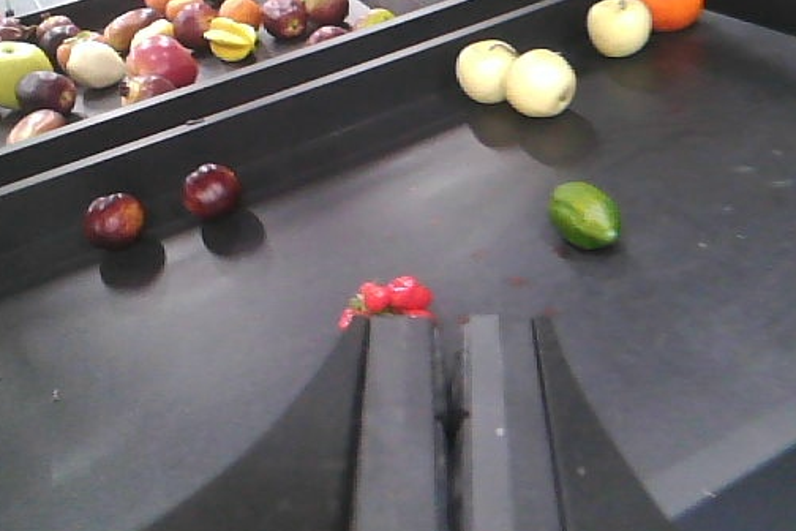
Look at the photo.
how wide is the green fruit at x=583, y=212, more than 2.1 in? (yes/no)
Yes.

